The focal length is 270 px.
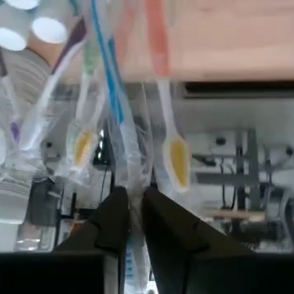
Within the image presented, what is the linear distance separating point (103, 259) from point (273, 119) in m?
2.563

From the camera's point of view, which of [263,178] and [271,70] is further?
[263,178]

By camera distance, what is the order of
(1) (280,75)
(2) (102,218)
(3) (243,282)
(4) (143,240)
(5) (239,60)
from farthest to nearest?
(1) (280,75) → (5) (239,60) → (4) (143,240) → (2) (102,218) → (3) (243,282)

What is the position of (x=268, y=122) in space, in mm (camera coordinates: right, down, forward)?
(1012, -211, 2405)

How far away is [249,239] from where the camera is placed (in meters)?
2.709

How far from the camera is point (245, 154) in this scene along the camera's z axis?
2746 millimetres

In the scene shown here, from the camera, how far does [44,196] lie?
343.9 centimetres

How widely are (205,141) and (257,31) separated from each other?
106.52 inches

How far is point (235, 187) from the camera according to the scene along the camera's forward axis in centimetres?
281.9

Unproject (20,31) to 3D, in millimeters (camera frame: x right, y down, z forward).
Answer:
(-80, -73, 157)

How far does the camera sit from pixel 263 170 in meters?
3.020

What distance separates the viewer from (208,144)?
298.3 cm

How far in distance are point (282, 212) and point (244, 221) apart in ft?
1.745

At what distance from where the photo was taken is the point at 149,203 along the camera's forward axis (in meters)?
0.090

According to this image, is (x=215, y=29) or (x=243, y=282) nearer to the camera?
(x=243, y=282)

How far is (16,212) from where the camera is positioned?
278mm

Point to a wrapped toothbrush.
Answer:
(122, 163)

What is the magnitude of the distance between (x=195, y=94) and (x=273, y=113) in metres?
2.100
